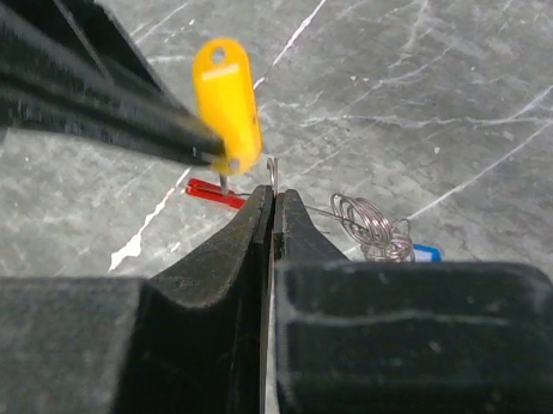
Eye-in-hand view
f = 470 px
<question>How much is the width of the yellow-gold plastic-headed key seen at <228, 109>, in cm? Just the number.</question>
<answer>1.9</answer>
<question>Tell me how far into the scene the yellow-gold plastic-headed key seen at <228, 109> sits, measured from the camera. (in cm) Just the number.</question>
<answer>15.6</answer>
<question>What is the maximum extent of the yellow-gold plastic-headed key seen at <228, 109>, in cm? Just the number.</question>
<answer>4.8</answer>
